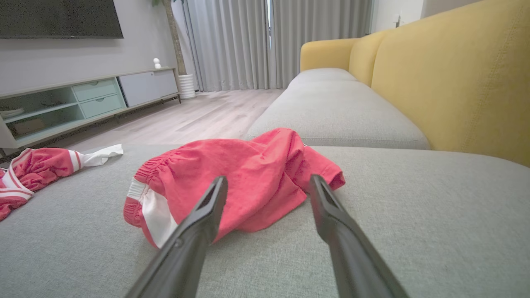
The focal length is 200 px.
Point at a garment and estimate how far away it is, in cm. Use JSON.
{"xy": [267, 164], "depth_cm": 23.5}
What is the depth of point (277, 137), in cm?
27.8
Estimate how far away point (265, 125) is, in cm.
68.5
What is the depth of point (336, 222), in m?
0.076
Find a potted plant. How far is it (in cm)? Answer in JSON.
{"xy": [186, 87], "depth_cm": 316.4}
